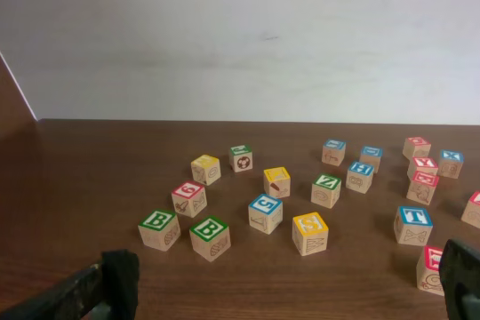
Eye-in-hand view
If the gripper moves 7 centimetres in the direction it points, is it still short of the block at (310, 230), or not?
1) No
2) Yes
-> 2
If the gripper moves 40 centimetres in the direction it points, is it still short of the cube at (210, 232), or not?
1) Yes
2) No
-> 2
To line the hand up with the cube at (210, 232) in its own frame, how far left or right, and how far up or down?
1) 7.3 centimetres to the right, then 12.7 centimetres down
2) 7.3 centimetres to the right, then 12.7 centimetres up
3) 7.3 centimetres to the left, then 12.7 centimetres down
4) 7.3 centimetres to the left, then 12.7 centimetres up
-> 3
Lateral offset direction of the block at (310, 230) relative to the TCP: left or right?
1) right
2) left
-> 1
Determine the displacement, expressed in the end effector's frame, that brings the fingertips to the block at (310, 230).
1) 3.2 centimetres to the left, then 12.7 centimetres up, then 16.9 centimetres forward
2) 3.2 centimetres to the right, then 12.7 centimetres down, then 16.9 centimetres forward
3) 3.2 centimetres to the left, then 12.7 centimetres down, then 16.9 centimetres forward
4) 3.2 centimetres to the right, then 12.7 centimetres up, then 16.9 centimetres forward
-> 2
